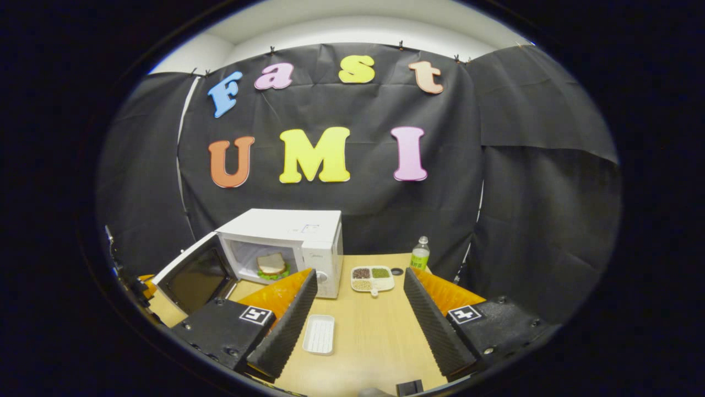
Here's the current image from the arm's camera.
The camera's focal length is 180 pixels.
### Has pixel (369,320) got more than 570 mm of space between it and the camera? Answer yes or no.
No.

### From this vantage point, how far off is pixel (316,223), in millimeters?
580 mm.

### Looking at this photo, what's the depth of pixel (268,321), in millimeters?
60 mm.

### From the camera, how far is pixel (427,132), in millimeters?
772 mm.

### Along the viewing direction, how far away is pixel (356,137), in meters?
0.824 m.

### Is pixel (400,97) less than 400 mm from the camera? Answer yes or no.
No.

